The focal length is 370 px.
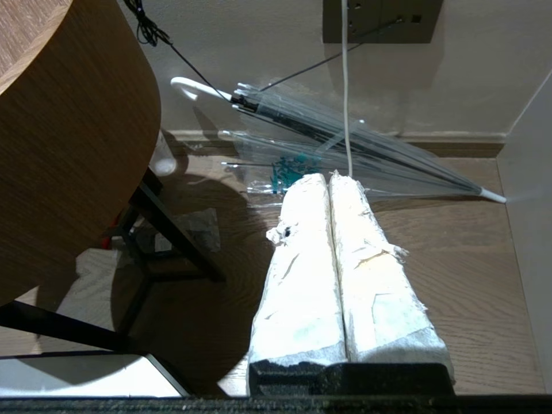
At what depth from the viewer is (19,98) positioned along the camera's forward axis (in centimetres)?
23.7

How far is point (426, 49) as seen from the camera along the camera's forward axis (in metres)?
0.605

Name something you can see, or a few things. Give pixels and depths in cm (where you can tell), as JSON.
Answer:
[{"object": "wooden floor", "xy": [460, 276], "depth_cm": 73.2}, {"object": "folded clear umbrella", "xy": [339, 144]}]

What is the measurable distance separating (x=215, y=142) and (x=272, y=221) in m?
0.240

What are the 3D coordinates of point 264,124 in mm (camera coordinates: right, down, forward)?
(-21, -162, 734)

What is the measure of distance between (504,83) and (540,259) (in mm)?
327

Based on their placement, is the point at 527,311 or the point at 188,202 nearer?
the point at 527,311

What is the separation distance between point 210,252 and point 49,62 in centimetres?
60.0

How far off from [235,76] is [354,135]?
251 mm

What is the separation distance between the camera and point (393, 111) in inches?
29.77

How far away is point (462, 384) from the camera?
65.9 cm

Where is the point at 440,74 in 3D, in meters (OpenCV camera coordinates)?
(0.297, -0.239, 0.651)

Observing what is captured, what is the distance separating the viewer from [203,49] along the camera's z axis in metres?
0.649

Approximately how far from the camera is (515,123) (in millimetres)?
742

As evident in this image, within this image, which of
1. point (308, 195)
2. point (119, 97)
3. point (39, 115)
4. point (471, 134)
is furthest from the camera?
point (471, 134)

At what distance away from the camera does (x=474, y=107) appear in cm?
71.7

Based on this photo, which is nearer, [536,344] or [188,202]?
[536,344]

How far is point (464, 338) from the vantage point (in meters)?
0.686
